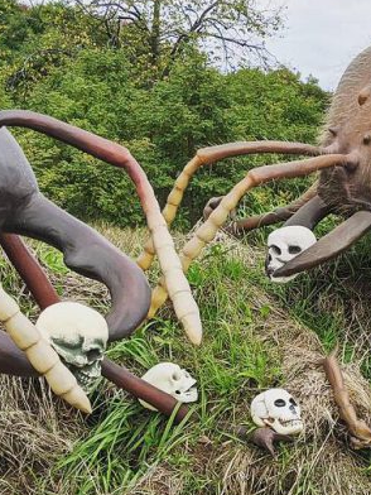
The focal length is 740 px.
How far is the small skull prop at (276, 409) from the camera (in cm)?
245.1
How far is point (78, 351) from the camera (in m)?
1.519
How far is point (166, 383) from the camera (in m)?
2.600
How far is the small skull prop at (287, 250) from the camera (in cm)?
298.8
